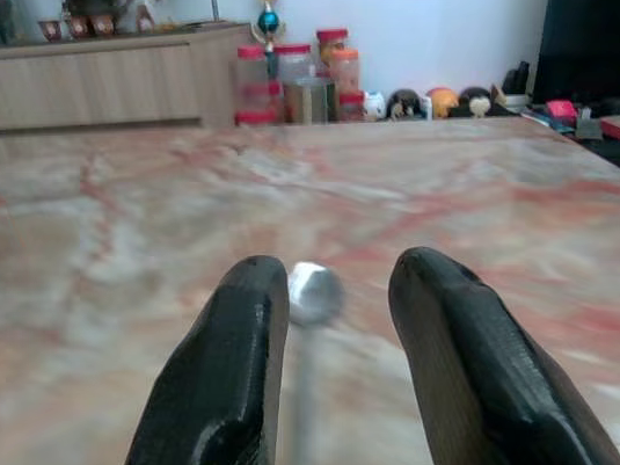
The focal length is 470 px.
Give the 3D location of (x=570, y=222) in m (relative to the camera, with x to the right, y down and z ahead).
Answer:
(0.226, -0.009, 0.408)

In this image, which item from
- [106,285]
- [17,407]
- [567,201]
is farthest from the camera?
[567,201]

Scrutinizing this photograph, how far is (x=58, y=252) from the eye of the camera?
1.372 feet

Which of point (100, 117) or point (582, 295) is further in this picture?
point (100, 117)

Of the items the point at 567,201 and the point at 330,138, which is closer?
the point at 567,201

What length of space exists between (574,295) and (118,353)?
0.950 feet

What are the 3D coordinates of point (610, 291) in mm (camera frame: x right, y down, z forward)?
(197, 39, 307)

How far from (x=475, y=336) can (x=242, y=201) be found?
0.452 meters

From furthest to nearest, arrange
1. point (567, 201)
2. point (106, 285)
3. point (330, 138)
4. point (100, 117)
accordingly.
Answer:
point (100, 117) → point (330, 138) → point (567, 201) → point (106, 285)

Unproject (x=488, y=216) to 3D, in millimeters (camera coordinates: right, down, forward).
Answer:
(164, -15, 432)

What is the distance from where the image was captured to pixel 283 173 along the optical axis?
1.915 ft

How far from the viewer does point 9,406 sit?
0.804 feet

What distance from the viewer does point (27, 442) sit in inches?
8.75

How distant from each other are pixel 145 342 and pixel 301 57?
1.201 metres

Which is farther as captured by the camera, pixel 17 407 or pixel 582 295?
pixel 582 295

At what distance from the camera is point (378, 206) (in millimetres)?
465

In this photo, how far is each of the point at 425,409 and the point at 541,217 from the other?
0.391 metres

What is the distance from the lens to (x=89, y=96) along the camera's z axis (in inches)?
38.72

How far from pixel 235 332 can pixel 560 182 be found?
0.520 metres

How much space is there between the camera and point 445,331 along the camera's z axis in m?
0.072

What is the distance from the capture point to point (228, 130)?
0.821 meters

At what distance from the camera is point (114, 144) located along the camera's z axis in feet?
2.578

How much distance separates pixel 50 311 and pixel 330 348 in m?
0.203
